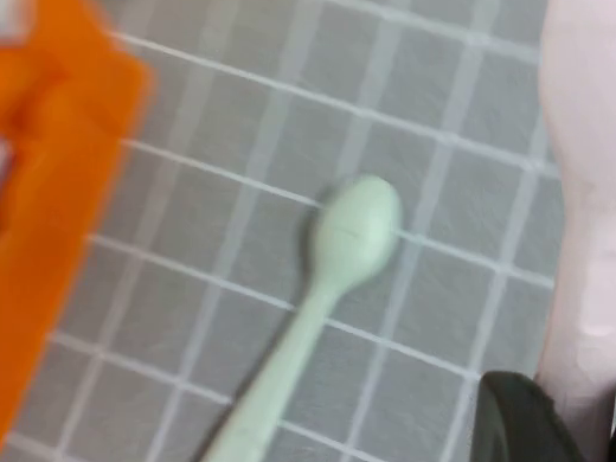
1. What's the range from the camera to the pink spoon seen at (609, 133)?
A. 10.4cm B. 16.8cm
A. 10.4cm
2. depth from camera for the spot at pixel (361, 108)
A. 34.4cm B. 18.4cm
A. 34.4cm
3. Depth order question: does the spot at pixel (595, 42) come after the spot at pixel (463, 66) going away from the camera?
A. No B. Yes
A. No
4. What's the range from the camera to the spot at pixel (314, 98)?
A. 34.8cm B. 9.2cm C. 17.9cm D. 4.8cm
A. 34.8cm
